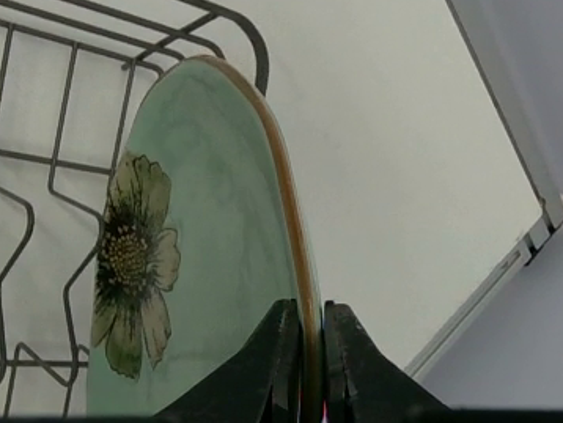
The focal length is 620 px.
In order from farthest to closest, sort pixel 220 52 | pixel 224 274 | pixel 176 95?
pixel 220 52 > pixel 176 95 > pixel 224 274

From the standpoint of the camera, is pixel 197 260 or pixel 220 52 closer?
pixel 197 260

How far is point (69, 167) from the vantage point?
0.346 meters

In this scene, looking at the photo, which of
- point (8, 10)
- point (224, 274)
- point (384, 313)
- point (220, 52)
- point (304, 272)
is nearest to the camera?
point (304, 272)

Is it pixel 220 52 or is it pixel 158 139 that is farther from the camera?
pixel 220 52

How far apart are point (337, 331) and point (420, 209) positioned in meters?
0.372

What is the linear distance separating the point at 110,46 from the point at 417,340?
321 mm

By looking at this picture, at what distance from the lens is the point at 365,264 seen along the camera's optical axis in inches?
18.05

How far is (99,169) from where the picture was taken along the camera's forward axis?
35.5cm

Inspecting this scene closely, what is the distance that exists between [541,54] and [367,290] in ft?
0.765

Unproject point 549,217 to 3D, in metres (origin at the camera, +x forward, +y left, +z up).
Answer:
(0.573, -0.253, -0.006)

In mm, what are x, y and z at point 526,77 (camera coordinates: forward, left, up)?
(510, -205, 112)

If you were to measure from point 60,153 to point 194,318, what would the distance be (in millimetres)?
170

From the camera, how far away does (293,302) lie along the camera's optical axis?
0.448 feet

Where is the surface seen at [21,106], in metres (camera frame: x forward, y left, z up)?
(0.330, 0.136, 0.055)

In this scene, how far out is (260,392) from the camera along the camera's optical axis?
8.8cm

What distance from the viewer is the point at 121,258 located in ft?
0.872

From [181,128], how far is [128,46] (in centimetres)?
15.2

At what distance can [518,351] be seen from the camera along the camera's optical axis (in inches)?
20.62

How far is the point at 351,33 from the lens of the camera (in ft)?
1.375

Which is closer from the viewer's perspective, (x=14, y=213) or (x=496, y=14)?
(x=14, y=213)

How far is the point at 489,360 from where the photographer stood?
0.531 meters
